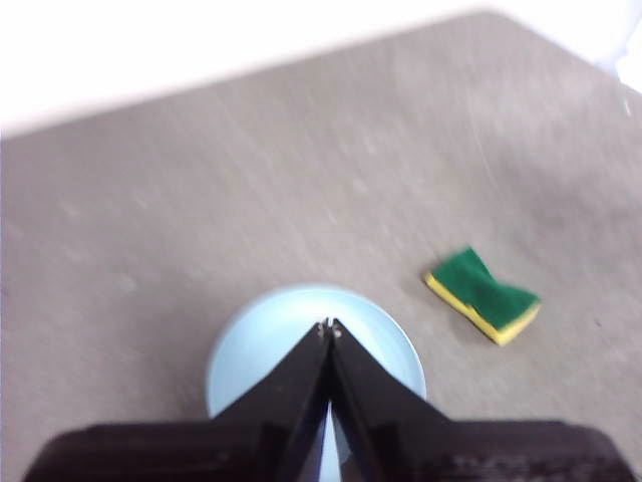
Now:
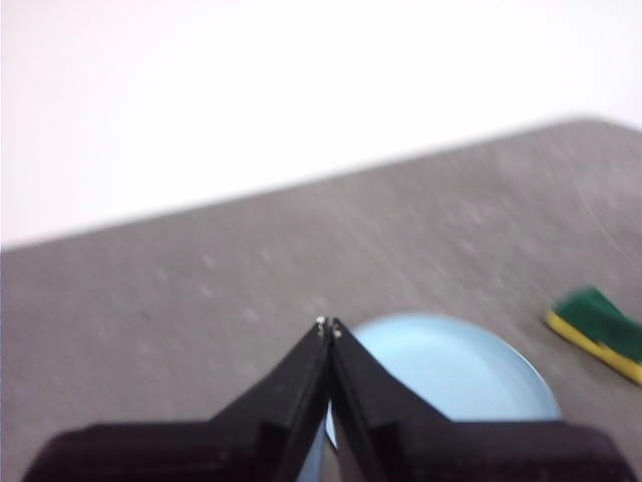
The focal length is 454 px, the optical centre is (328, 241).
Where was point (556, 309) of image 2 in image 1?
[433, 271]
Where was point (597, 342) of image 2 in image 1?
[465, 303]
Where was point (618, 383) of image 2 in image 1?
[478, 341]
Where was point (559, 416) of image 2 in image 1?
[426, 384]
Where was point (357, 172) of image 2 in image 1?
[244, 76]
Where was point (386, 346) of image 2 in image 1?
[275, 320]
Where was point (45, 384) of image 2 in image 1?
out of view
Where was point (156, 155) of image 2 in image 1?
out of view
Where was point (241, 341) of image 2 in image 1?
[120, 320]
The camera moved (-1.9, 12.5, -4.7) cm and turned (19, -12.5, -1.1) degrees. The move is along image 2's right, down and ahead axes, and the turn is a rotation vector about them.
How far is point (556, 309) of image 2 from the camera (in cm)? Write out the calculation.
Match in image 1: (433, 271)
Lens distortion: small
Without the rotation = (433, 271) rotated by (-19, 12.5, 1.1) degrees = (558, 446)
Parallax in y = 446 - 309 = 137 px
Pixels from centre = 446 - 241 = 205 px
Depth = (focal length * move down - pixels from centre * move ahead) / parallax = (454 * 12.5 - 205 * (-4.7)) / 137 = (5675 - (-963.5)) / 137 = 6638.5 / 137 = 48.5 cm
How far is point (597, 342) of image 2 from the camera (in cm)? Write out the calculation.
Match in image 1: (465, 303)
Lens distortion: small
Without the rotation = (465, 303) rotated by (-19, 12.5, 1.1) degrees = (605, 492)
Parallax in y = 492 - 342 = 150 px
Pixels from centre = 492 - 241 = 251 px
Depth = (focal length * move down - pixels from centre * move ahead) / parallax = (454 * 12.5 - 251 * (-4.7)) / 150 = (5675 - (-1179.7)) / 150 = 6854.7 / 150 = 45.7 cm
